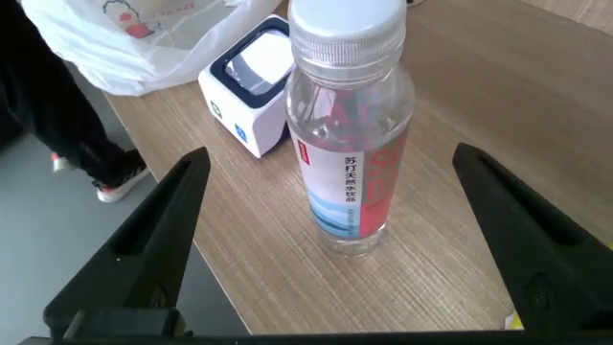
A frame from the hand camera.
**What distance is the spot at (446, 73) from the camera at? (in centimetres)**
33

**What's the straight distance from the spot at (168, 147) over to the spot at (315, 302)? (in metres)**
0.22

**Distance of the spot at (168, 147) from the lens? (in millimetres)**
336

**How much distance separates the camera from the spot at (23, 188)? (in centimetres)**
122

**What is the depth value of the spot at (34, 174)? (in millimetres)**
1255

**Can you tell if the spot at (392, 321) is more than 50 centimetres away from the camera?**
no

